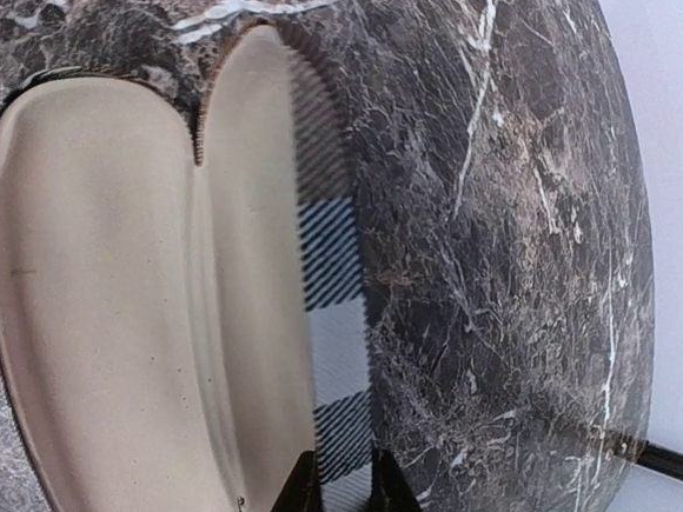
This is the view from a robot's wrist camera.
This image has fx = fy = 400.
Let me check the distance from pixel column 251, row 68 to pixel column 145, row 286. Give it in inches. 3.1
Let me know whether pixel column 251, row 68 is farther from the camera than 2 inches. Yes.
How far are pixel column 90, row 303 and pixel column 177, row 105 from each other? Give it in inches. 2.6
